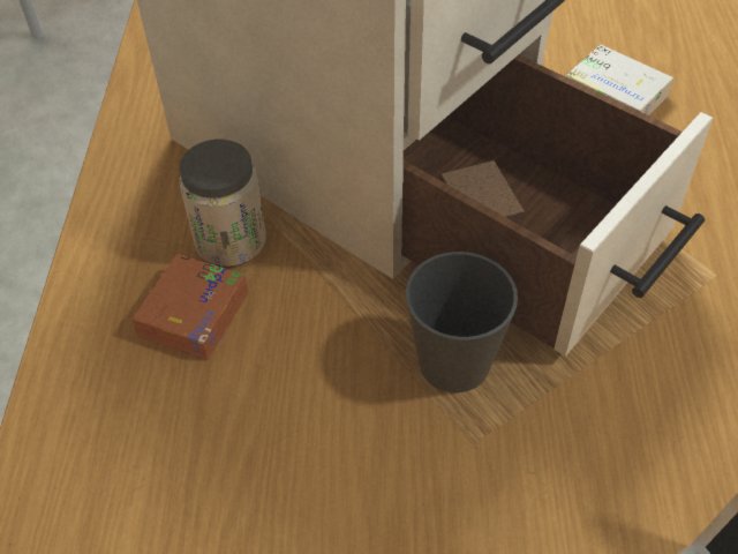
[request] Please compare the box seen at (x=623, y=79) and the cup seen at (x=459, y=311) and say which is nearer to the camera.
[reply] cup
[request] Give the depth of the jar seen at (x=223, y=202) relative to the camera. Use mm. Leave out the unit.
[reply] 836
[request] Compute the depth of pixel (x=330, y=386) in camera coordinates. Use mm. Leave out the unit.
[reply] 821
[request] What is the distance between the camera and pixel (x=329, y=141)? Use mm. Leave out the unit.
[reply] 819
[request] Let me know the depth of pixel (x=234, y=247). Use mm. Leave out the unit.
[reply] 884
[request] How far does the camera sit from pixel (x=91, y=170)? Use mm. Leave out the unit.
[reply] 999
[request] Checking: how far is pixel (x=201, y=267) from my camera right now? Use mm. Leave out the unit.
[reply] 872
